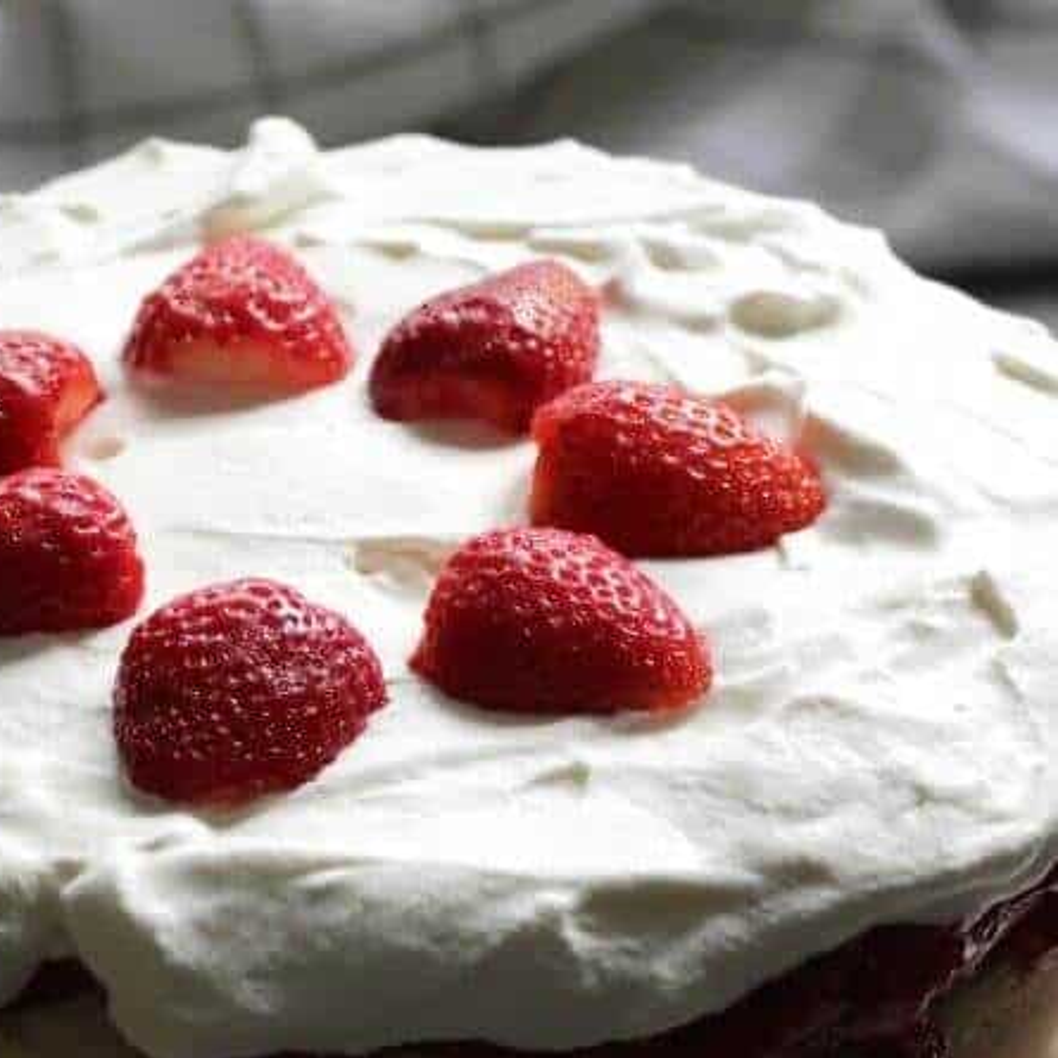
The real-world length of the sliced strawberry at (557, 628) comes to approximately 0.035 m.
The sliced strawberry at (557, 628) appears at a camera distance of 0.588 m.
